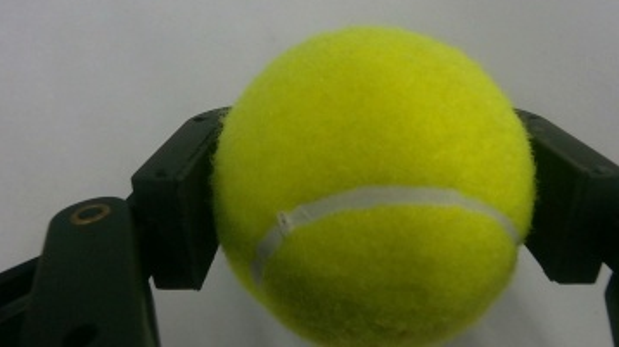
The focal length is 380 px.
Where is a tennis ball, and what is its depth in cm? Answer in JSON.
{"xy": [372, 180], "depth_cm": 6.1}
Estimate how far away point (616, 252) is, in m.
0.07
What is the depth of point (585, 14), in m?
0.14
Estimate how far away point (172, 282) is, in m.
0.08
